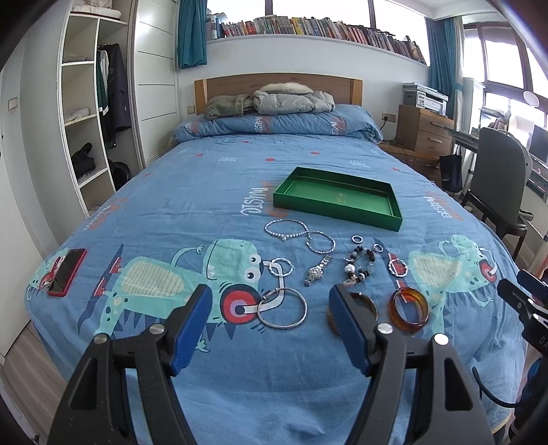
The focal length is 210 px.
I need to know which of the spot at pixel (x=208, y=86) and the spot at pixel (x=237, y=398) is farther from the camera. Answer: The spot at pixel (x=208, y=86).
How far is the spot at pixel (x=139, y=164) from the spot at pixel (x=235, y=362) (m)? No need to be exact. Answer: About 1.64 m.
distance from camera to the spot at pixel (x=160, y=304) (m)? No need to be exact. Answer: About 0.28 m.
From the camera, how far is the spot at pixel (x=219, y=163) (m)? No need to be exact. Answer: About 0.80 m.
Which is further into the scene, the spot at pixel (x=313, y=250) or the spot at pixel (x=139, y=164)? Answer: The spot at pixel (x=139, y=164).
I want to know how far the spot at pixel (x=208, y=86) is from the spot at pixel (x=160, y=304). In m, please. No need to be exact. Answer: About 2.00 m.
